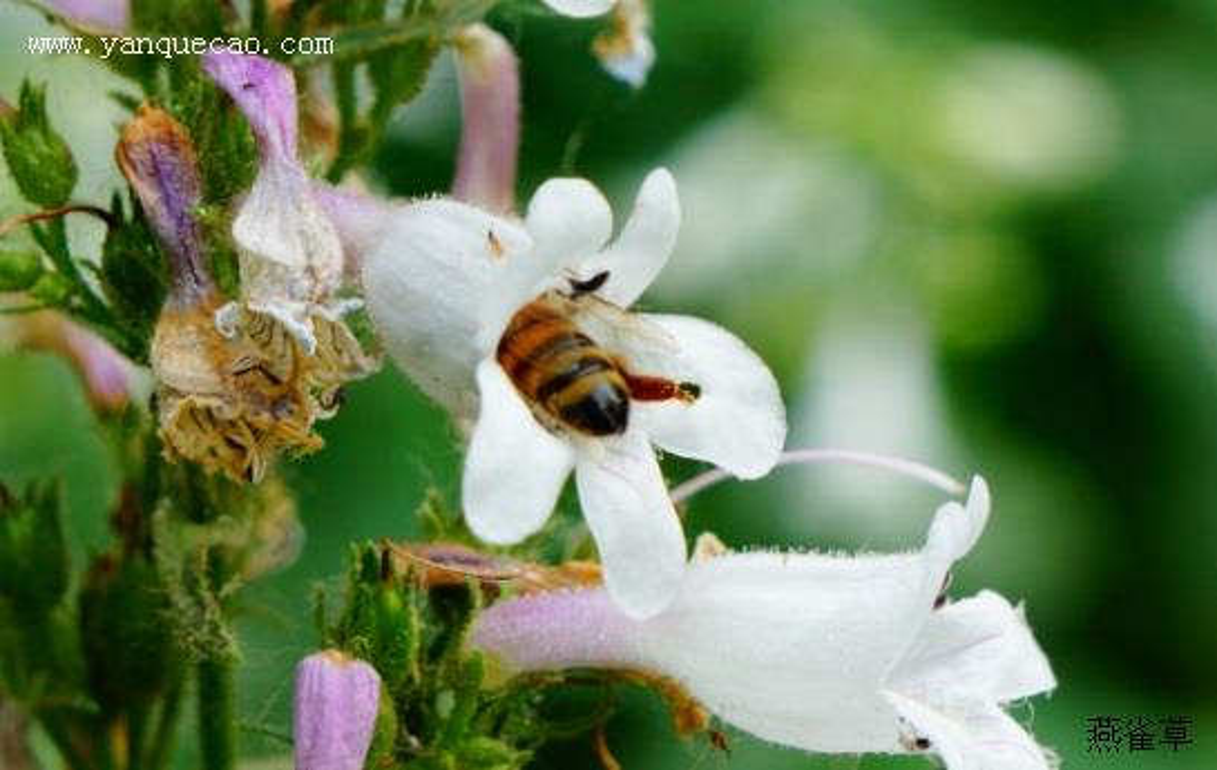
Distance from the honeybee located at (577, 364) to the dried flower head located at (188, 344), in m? 0.020 metres
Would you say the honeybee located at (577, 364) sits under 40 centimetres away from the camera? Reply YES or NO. YES
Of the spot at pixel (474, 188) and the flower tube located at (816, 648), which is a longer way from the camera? the spot at pixel (474, 188)
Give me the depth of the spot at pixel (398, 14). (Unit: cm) 20.8 centimetres
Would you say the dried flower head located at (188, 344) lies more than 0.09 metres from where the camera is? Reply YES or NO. YES
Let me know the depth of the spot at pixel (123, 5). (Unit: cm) 20.1 centimetres
